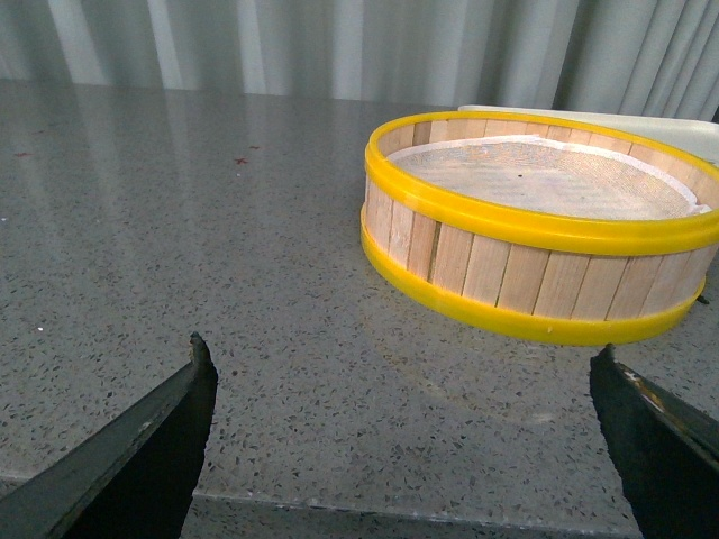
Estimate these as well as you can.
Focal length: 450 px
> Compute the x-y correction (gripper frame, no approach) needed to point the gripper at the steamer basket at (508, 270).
63 mm to the right; 35 mm down
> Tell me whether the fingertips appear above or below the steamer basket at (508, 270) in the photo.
below
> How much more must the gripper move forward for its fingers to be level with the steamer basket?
110 mm
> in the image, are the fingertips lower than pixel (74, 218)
yes
